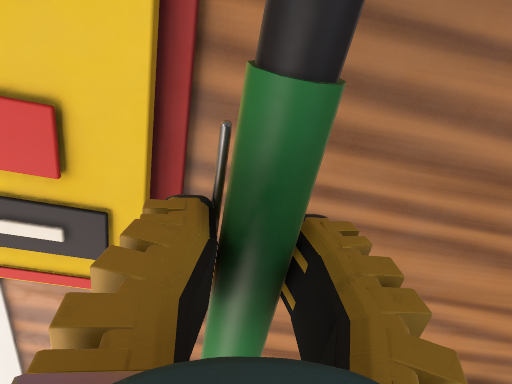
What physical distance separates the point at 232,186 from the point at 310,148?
0.083 feet

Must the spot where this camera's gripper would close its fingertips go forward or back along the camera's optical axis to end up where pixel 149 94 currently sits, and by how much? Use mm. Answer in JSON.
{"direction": "forward", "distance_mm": 81}

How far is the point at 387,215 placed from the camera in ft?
0.888

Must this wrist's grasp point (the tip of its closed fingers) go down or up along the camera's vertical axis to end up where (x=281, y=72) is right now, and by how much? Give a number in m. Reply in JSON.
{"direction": "up", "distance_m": 0.051}

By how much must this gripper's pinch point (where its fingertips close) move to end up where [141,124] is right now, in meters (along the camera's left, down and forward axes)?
(0.071, -0.067, 0.088)

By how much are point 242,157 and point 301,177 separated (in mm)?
17

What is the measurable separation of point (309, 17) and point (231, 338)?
104mm

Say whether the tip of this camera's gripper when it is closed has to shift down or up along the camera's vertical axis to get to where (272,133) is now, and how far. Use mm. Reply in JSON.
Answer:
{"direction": "up", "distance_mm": 38}

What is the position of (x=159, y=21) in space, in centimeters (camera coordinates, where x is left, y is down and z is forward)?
(5.9, -10.4, 19.3)

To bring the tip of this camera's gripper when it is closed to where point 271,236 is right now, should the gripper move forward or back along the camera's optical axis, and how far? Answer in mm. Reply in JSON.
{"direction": "back", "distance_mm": 24}

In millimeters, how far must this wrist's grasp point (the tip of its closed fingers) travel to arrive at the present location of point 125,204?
148

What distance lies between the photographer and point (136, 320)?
64 mm

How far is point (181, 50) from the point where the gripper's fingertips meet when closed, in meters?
0.148

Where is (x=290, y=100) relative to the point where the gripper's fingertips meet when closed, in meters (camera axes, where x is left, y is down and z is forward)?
(-0.010, -0.045, -0.043)

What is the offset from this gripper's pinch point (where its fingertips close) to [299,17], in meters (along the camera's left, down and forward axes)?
(-0.011, -0.060, -0.050)

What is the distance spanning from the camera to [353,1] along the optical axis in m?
0.066

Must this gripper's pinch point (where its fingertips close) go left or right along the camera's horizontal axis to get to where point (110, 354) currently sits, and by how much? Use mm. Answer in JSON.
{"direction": "left", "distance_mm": 23}

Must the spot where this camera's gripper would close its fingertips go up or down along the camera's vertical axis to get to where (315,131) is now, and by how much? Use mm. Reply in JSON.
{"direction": "up", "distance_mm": 38}

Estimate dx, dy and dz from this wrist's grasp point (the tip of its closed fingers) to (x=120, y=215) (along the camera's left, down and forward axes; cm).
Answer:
(9.8, -0.6, 11.9)

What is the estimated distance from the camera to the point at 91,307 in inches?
2.54
